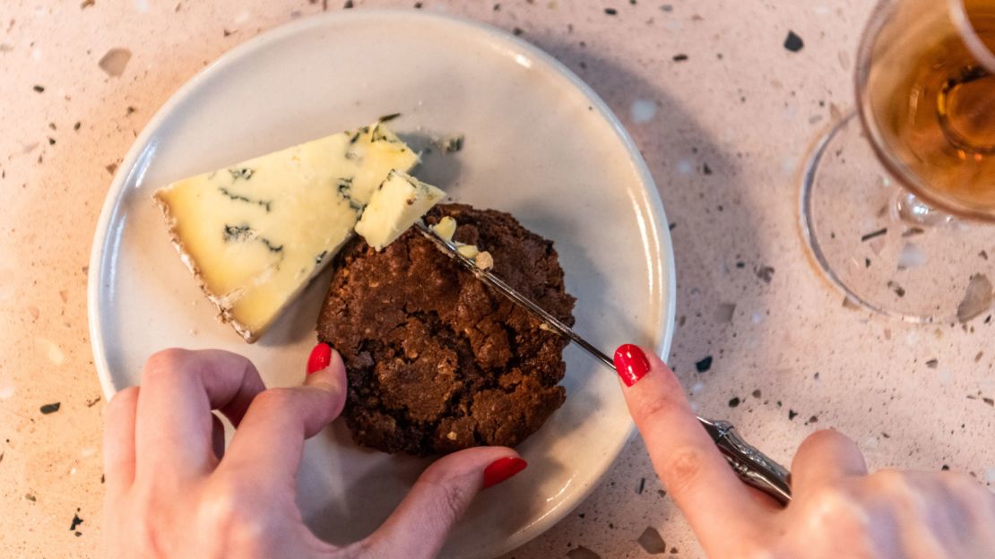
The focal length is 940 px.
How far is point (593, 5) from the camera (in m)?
0.359
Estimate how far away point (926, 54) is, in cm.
27.4
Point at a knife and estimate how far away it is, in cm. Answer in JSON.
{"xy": [720, 432], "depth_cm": 28.5}
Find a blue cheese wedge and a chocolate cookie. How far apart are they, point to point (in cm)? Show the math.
Blue cheese wedge: pixel (276, 219), depth ≈ 31.8 cm
Chocolate cookie: pixel (446, 337), depth ≈ 31.7 cm
Gap in the image plane ≈ 7.0 cm
Depth gap = 31.8 − 31.7 = 0.1 cm
Straight-line distance = √(gap in the image plane² + depth gap²) = √(7.0² + 0.1²) = 7.0 cm
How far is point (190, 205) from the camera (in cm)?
31.7
